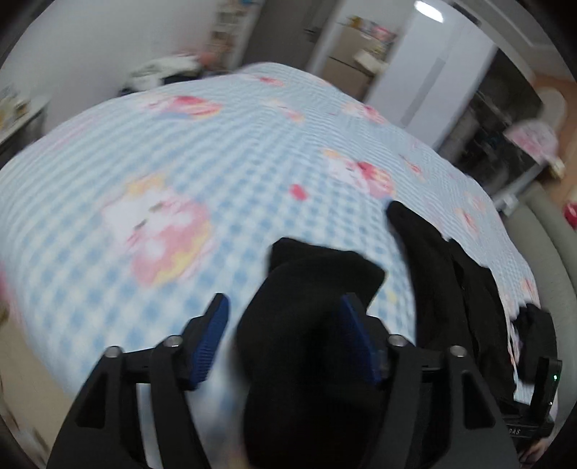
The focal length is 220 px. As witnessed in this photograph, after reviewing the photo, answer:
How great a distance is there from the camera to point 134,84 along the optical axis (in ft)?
3.351

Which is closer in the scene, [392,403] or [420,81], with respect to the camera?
[392,403]

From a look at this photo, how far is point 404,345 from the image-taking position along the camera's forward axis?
0.217ft

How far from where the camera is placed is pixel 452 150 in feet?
4.912

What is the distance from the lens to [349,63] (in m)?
1.441

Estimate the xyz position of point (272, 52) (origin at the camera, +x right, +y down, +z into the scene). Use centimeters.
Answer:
(-11.6, -204.0, 184.0)

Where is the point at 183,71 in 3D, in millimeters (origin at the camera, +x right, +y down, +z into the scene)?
(-721, -1206, 1168)

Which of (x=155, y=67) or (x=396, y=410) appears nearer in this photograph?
(x=396, y=410)

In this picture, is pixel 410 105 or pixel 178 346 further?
pixel 410 105

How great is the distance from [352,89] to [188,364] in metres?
2.127

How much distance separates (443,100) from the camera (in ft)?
4.086

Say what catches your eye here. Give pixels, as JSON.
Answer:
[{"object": "checked bedspread", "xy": [216, 144]}]

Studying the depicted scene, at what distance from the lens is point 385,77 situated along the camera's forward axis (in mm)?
1351

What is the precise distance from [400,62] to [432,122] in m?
0.577

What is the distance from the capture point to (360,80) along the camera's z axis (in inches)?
59.18

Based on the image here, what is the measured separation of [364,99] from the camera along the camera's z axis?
62.68 inches

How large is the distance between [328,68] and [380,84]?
486 mm

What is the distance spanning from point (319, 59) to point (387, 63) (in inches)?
27.38
